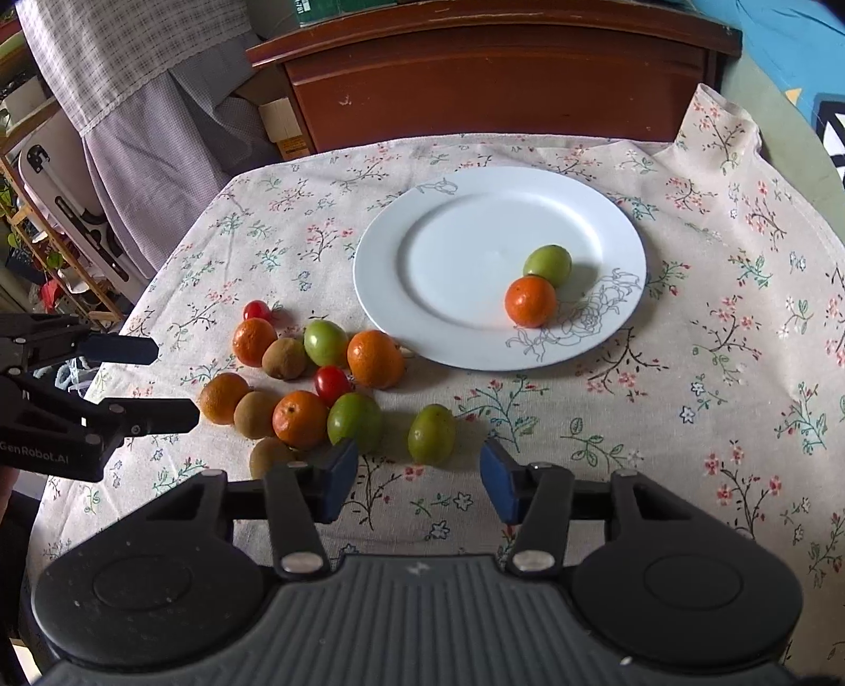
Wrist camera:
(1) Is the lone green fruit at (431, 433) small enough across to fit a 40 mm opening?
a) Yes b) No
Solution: a) Yes
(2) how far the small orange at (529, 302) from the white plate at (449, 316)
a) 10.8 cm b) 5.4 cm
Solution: b) 5.4 cm
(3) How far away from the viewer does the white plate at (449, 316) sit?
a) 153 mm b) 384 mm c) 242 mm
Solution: c) 242 mm
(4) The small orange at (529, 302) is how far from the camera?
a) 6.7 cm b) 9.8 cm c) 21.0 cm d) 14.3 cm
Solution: c) 21.0 cm
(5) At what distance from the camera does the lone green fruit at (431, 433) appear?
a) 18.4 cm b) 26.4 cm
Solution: a) 18.4 cm
